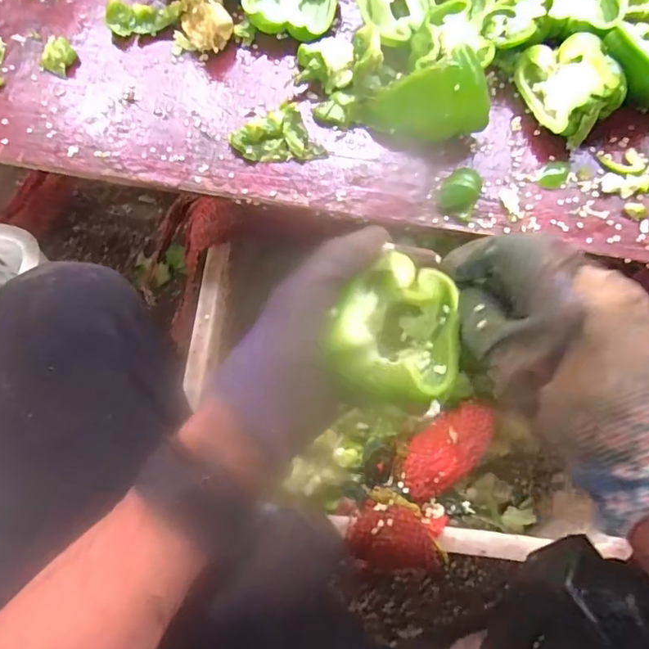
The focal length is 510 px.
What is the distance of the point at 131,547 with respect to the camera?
23.4cm

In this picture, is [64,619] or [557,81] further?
[557,81]

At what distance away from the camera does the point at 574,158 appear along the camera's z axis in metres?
0.416

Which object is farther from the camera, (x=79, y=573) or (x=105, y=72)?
(x=105, y=72)

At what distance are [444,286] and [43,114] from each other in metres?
0.385

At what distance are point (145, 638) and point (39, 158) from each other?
0.375 m

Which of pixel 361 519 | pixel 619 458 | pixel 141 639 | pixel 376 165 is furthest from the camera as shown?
pixel 376 165

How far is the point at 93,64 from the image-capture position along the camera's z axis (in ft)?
1.487

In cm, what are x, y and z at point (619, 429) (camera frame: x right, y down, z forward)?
(11.6, 4.1, 21.0)

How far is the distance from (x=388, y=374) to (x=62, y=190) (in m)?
0.651

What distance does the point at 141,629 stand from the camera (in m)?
0.232

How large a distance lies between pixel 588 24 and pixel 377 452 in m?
0.405

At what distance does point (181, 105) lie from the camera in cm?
43.7

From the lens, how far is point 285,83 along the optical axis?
17.54 inches

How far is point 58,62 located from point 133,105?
8.8 centimetres

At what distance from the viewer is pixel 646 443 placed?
0.683ft

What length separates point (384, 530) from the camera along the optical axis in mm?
367

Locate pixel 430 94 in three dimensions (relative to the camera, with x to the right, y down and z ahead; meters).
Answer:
(0.085, -0.185, 0.402)

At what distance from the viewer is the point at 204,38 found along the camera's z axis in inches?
17.21

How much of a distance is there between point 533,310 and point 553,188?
22.9 centimetres

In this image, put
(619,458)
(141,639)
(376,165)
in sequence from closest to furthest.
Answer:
(619,458) → (141,639) → (376,165)

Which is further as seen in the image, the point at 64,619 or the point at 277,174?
the point at 277,174

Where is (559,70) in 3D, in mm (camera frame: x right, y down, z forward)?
(188, -204, 408)
